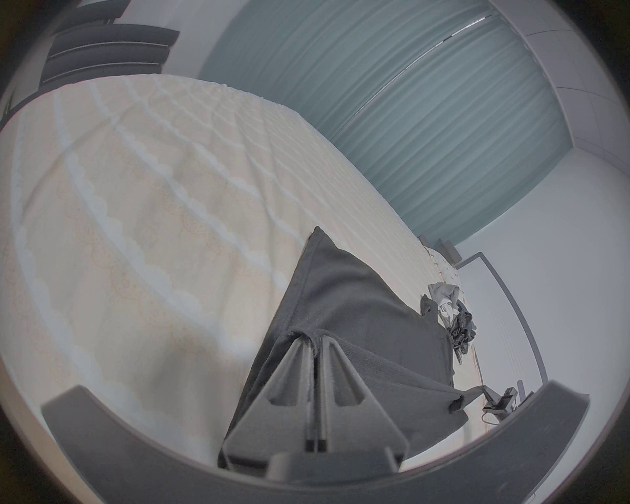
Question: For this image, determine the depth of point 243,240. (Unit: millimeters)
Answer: Relative to the camera, point 243,240 sits at a depth of 166 millimetres.

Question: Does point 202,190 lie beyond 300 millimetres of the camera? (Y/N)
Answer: N

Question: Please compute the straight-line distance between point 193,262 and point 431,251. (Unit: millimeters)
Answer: Measured point to point, point 193,262 and point 431,251 are 1694 millimetres apart.

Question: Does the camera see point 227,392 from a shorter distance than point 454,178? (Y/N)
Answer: Y

